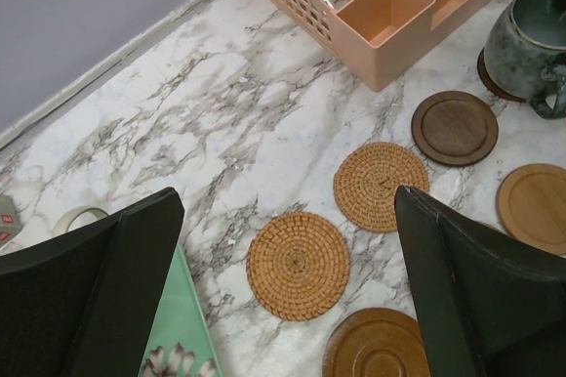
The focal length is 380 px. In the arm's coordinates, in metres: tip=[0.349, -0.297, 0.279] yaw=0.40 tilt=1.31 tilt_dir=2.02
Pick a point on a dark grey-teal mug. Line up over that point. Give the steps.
Dark grey-teal mug: at (542, 47)
Going straight down, the gripper lands at: (343, 273)
Gap right in the picture: about 0.192 m
Gap up in the picture: about 0.173 m
Picture right, in the arm's axes = (cos(yaw), sin(yaw)) = (cos(0.40), sin(0.40)) = (0.921, 0.389)
Picture up, in the arm's axes = (-sin(yaw), cos(yaw)) = (-0.389, 0.921)
Move = gap right * picture right + gap up * picture up = 0.192 * (0.921, 0.389) + 0.173 * (-0.389, 0.921) = (0.110, 0.234) m
New position = tip + move = (0.349, -0.297) + (0.110, 0.234) = (0.459, -0.063) m
Length of the move = sqrt(0.110^2 + 0.234^2) = 0.259 m
Lined up before moving (within 0.02 m)? 0.259 >= 0.02, so no
